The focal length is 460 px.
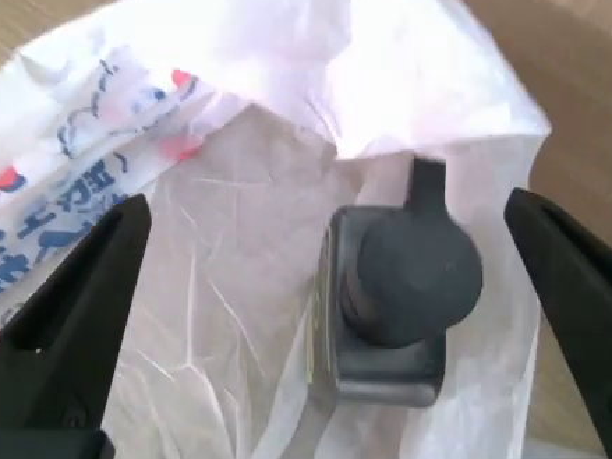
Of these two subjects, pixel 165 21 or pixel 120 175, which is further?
pixel 120 175

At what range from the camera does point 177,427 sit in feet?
0.70

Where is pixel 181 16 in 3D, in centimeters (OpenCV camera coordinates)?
(-5.4, -9.2, 19.5)

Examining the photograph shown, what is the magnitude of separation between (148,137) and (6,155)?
7.2 centimetres

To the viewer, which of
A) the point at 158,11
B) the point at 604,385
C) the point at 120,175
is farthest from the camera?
the point at 120,175

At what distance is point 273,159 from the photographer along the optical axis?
25.7 centimetres

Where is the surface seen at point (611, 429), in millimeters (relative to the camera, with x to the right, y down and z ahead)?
(55, 36, 84)

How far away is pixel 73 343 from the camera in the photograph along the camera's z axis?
7.8cm

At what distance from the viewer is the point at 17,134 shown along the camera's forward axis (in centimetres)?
20.1

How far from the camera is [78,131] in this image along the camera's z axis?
22.5 centimetres

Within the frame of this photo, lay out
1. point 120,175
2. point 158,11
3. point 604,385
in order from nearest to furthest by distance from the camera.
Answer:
point 604,385 → point 158,11 → point 120,175

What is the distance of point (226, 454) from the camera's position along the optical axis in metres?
0.21

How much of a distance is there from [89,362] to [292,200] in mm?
172

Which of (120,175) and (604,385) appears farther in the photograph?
(120,175)

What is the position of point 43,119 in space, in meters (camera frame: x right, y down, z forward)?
(-0.122, -0.051, 0.207)

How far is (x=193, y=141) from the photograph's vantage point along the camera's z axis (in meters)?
0.26

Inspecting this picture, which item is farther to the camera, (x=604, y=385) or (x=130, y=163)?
(x=130, y=163)

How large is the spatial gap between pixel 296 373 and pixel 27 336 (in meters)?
0.16

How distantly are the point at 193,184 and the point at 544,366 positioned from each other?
0.21 m

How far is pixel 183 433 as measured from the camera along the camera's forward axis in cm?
21.3

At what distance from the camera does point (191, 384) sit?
22.1 centimetres

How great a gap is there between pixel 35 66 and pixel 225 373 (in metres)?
0.17
